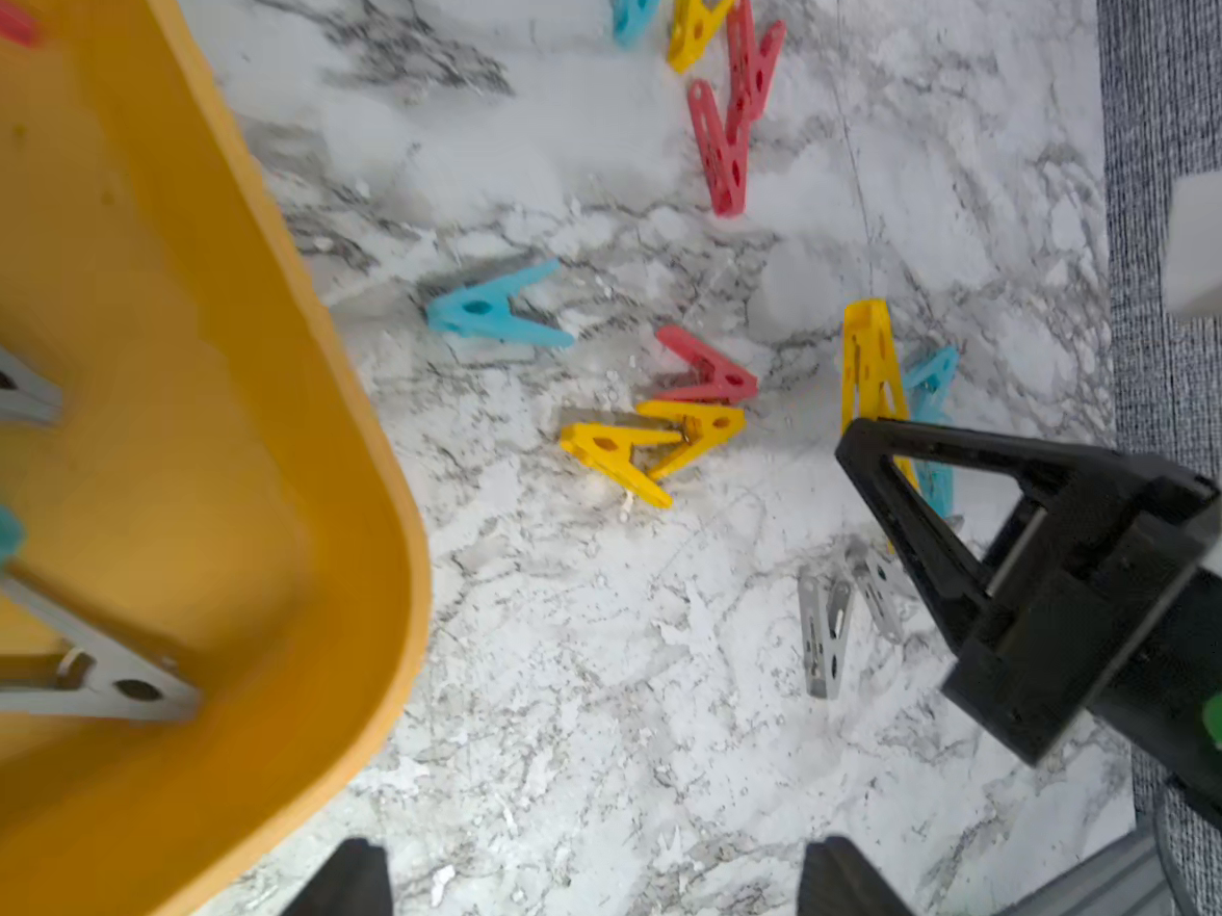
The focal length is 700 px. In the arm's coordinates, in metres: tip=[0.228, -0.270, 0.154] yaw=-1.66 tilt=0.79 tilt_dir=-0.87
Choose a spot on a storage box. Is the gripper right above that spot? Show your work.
Storage box: at (320, 443)
Spot straight below the gripper: (382, 730)
Offset right in the picture ≈ -0.009 m
Offset up in the picture ≈ 0.062 m
Picture right, in the arm's axes = (cos(yaw), sin(yaw)) = (cos(-1.66), sin(-1.66)) = (-0.089, -0.996)
Picture up, in the arm's axes = (-sin(yaw), cos(yaw)) = (0.996, -0.089)
Move = offset right × picture right + offset up × picture up = -0.009 × (-0.089, -0.996) + 0.062 × (0.996, -0.089) = (0.063, 0.003) m
New position = tip + move = (0.228, -0.270) + (0.063, 0.003) = (0.291, -0.267) m
Distance to move = √(0.063² + 0.003²) = 0.063 m
Lined up (within 0.02 m)? 0.063 ≥ 0.02, so no
